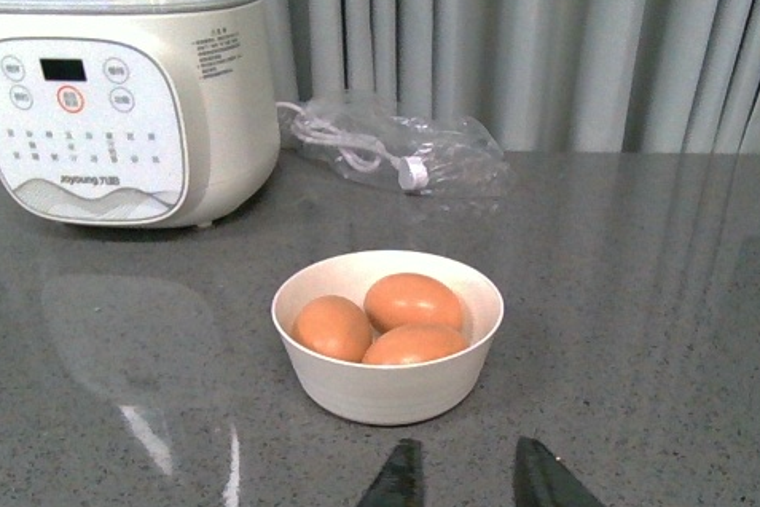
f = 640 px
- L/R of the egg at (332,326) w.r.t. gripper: left
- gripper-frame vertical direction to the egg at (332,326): down
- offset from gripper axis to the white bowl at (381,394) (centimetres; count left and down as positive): [1.8, 10.9]
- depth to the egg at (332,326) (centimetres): 31.9
